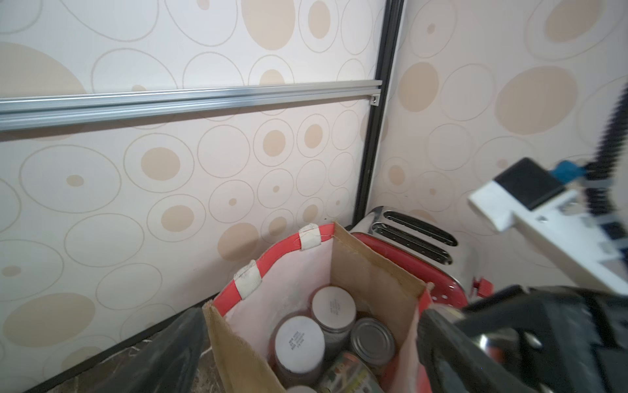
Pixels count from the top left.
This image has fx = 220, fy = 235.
Operator: For my lab report, what is the width of the white-lidded jar at (332, 302)? I need it in m. Leave out the unit.
Robot: 0.070
Operator: What's the camera's distance to the canvas bag? I need it in m. Leave out the unit.
Robot: 0.423
Operator: I'm wondering how far the white-lidded jar at (332, 302) is from the canvas bag at (321, 257). I need it in m. Leave out the unit.
Robot: 0.085
